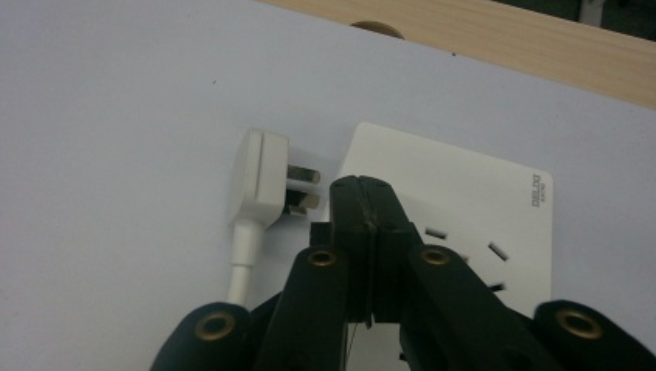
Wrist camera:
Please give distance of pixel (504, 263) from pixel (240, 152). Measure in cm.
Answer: 11.3 centimetres
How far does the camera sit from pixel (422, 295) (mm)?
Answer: 61 millimetres
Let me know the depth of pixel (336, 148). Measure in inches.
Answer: 6.9 inches
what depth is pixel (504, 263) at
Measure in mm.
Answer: 123 millimetres
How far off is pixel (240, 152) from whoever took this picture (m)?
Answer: 0.145 metres
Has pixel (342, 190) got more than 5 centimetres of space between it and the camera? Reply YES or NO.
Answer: YES
